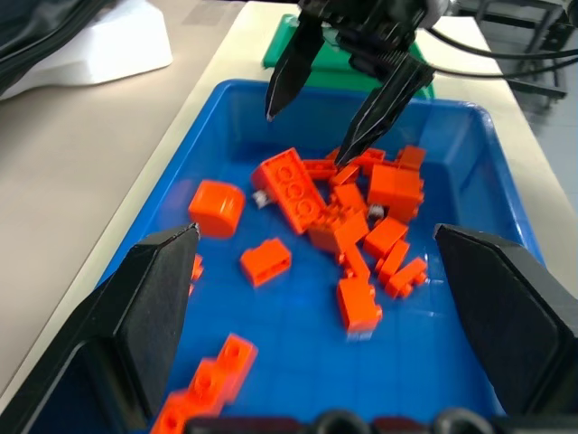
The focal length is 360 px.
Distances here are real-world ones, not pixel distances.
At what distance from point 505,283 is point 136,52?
46.1 centimetres

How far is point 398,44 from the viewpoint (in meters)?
0.217

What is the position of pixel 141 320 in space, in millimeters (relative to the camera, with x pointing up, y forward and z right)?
(-18, 64, -27)

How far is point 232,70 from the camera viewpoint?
44.9cm

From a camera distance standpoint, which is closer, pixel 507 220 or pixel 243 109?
pixel 507 220

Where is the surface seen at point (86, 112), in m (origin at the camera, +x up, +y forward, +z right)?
(0.114, 0.377, -0.217)

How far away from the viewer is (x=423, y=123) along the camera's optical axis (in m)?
0.307

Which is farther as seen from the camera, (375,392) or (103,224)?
(103,224)

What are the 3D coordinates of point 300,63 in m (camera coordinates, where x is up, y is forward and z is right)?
(0.113, 0.258, 0.008)

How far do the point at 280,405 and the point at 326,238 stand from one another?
0.107m

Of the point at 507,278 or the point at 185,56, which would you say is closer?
the point at 507,278

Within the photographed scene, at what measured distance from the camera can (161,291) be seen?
0.073 metres

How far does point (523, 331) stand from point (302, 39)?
237mm

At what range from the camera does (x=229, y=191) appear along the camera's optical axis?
25.7cm

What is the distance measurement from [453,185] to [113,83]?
0.390 metres

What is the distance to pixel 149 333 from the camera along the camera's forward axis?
67mm

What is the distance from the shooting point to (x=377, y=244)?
24.6cm

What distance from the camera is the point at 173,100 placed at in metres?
0.397

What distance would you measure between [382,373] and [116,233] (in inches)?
8.32

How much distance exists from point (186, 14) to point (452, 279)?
2.073 feet

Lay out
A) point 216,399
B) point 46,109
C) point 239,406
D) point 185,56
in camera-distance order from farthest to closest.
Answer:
point 185,56 > point 46,109 > point 239,406 > point 216,399

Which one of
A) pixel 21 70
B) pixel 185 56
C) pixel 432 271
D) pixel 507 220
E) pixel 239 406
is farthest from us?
pixel 185 56

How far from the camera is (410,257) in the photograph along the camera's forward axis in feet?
0.836
